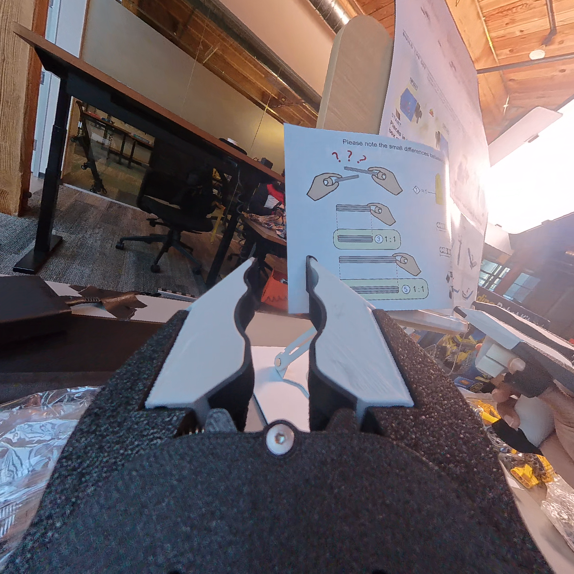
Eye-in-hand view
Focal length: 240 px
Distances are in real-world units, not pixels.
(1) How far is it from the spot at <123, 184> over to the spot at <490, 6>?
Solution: It's about 474.6 centimeters.
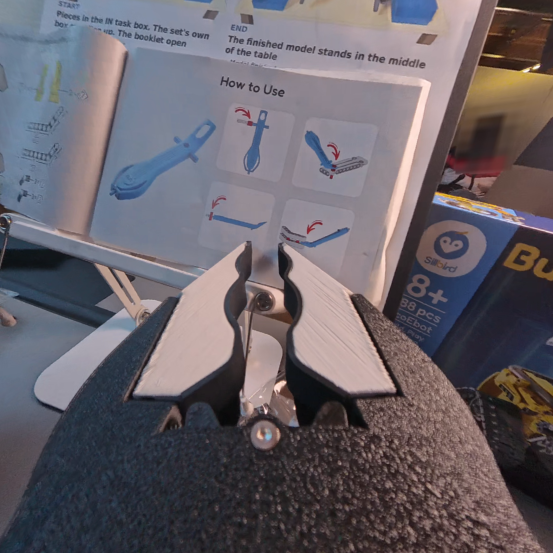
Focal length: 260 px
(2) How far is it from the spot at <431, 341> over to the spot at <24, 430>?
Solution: It's about 36.0 centimeters.
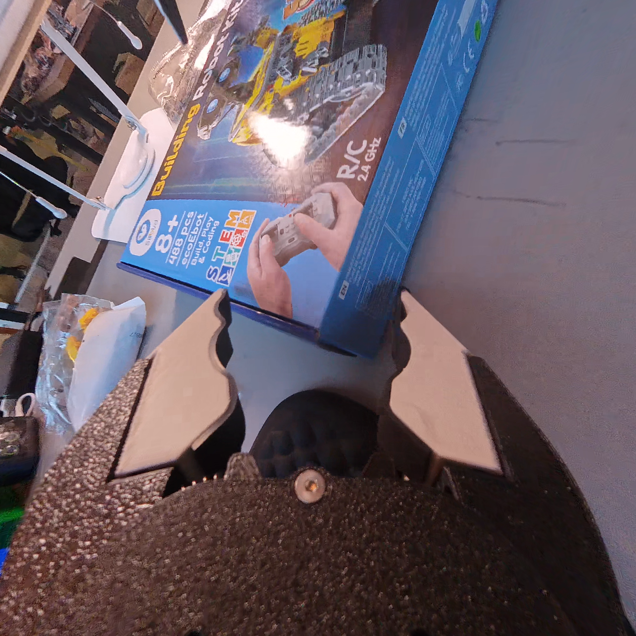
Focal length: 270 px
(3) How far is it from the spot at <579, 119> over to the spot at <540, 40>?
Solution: It's about 6.7 centimeters.
